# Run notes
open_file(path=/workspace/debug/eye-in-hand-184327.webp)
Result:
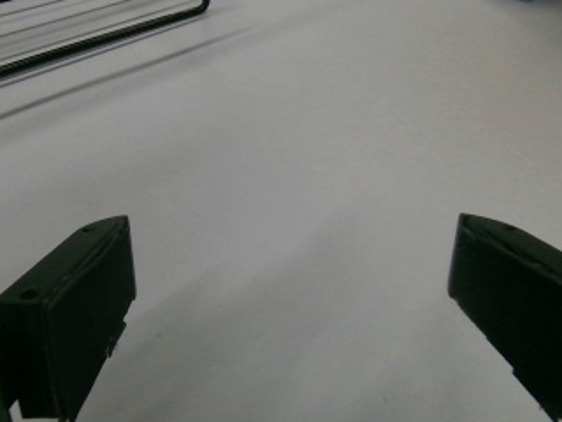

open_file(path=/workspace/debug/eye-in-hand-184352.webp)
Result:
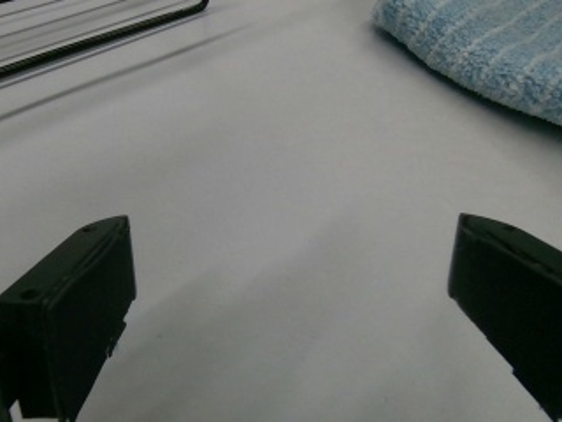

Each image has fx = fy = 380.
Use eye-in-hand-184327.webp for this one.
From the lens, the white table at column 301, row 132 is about eighteen centimetres away.
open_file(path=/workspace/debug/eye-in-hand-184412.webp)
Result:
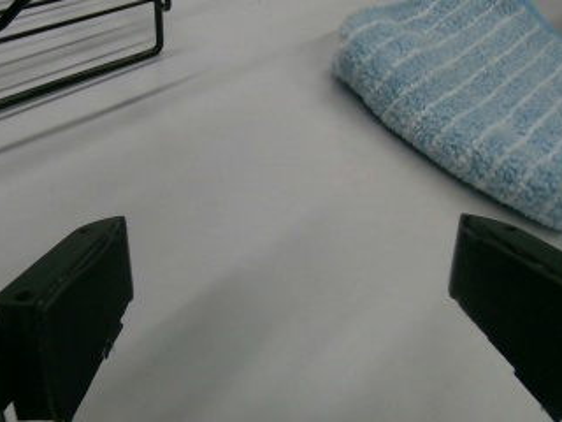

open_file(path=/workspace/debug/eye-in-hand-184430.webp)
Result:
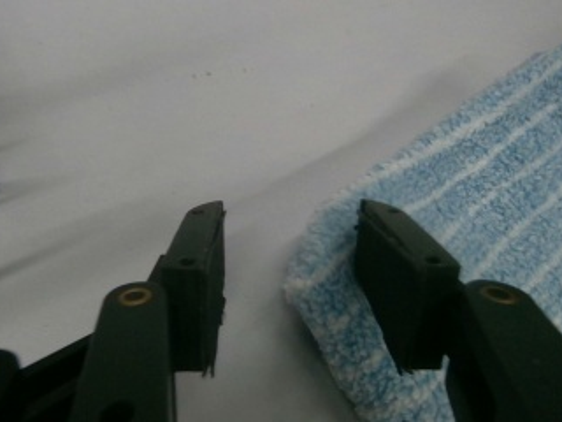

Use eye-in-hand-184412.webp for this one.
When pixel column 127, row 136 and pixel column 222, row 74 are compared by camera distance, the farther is pixel column 222, row 74.
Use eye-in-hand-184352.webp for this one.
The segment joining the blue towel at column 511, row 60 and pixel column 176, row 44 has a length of seventeen centimetres.
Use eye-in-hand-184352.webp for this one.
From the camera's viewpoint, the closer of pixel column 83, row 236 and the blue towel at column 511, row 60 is pixel column 83, row 236.
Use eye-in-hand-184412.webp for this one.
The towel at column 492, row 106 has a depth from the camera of twenty centimetres.
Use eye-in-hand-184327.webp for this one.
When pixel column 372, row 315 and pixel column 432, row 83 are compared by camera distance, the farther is pixel column 432, row 83.
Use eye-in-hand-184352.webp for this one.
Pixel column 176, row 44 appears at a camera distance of twenty centimetres.
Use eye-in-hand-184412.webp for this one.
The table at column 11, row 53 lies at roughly nineteen centimetres from the camera.
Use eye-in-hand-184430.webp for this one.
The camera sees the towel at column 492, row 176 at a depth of fourteen centimetres.
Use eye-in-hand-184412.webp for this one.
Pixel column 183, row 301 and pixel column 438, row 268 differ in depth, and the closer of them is pixel column 183, row 301.
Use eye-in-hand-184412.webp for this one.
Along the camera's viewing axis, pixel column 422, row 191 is nineteen centimetres out.
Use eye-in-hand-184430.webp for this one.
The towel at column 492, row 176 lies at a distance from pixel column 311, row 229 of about eight centimetres.
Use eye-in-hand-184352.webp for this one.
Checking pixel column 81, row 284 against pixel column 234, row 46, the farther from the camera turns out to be pixel column 234, row 46.
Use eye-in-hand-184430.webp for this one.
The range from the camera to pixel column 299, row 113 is sixteen centimetres.
